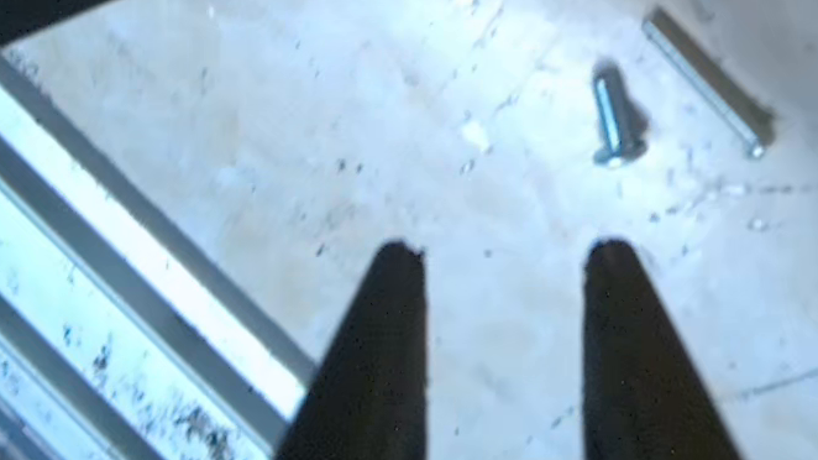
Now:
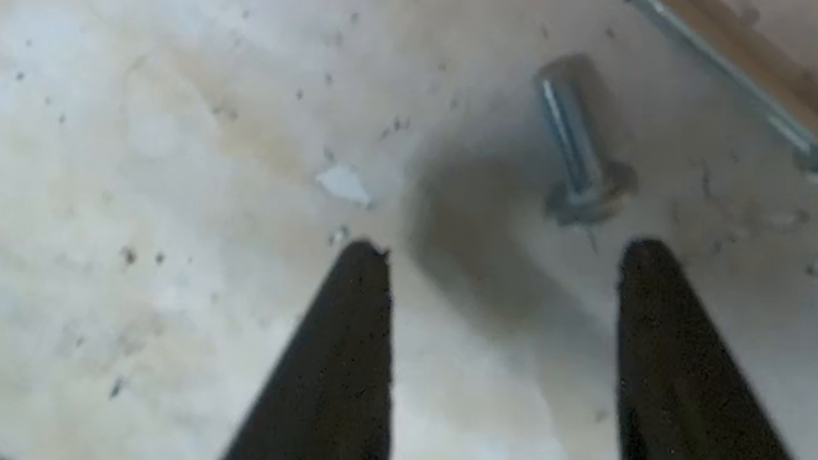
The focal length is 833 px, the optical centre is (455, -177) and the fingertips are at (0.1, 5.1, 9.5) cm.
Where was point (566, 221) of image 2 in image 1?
[604, 172]
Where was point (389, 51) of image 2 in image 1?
[509, 55]
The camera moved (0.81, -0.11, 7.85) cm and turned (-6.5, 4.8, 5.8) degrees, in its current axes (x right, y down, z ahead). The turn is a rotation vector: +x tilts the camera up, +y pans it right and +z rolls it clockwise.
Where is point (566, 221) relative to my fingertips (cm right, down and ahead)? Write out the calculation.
In image 1: (604, 172)
Lens distortion: small
With the camera's turn undone = (604, 172) rotated by (6.5, -4.8, -5.8) degrees = (557, 50)
Disparity in y = 50 - 221 = -171 px
Pixels from centre = 50 - (-177) = 227 px
Depth = (focal length * move down - pixels from centre * move ahead) / disparity = (833 * (-0.11) - 227 * 7.85) / (-171) = (-91.63 - 1781.95) / (-171) = -1873.58 / (-171) = 11.0 cm
Right of the camera: about 1.5 cm
Down from the camera: about 4.9 cm
Offset = (right, down, depth) - fingertips = (1.5, 4.9, 11.0) - (0.1, 5.1, 9.5) = (1.4, -0.2, 1.5) cm
Would the fingertips close on that exact spot? maybe
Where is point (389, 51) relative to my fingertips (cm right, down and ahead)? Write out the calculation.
In image 1: (509, 55)
Lens distortion: small, but non-square pixels can throw off triangulation
Depth: about 10.0 cm
Right of the camera: about -0.8 cm
Down from the camera: about 2.5 cm
Offset = (right, down, depth) - fingertips = (-0.8, 2.5, 10.0) - (0.1, 5.1, 9.5) = (-0.9, -2.6, 0.5) cm
Would the fingertips close on that exact spot? no
